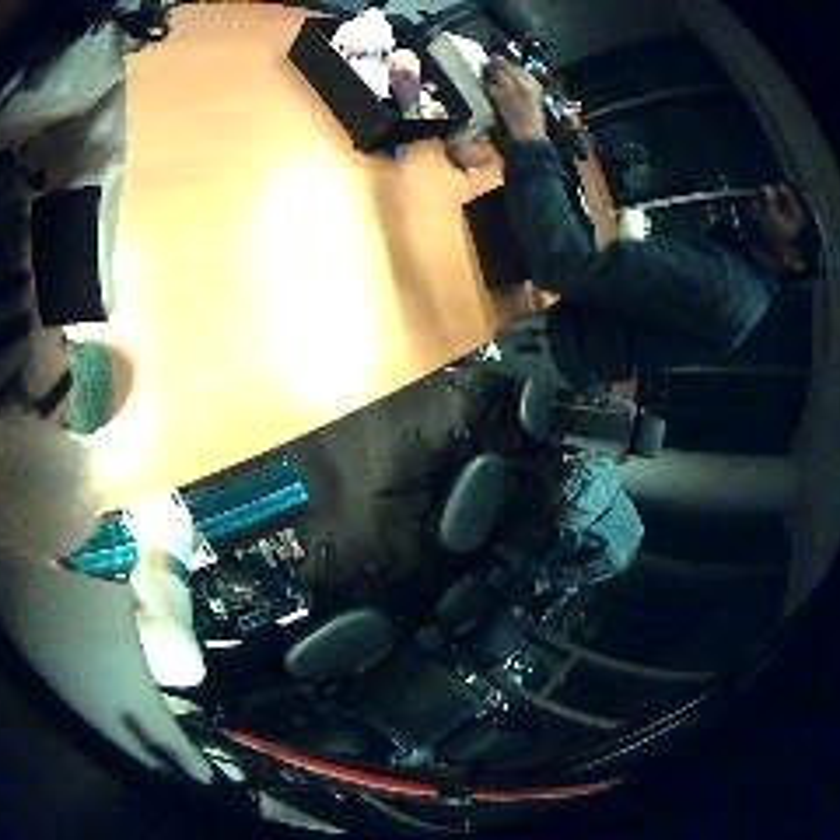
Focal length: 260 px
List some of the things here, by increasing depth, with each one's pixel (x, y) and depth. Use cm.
black electronic device: [498, 250]; 67.0 cm
office chair: [547, 530]; 106.5 cm

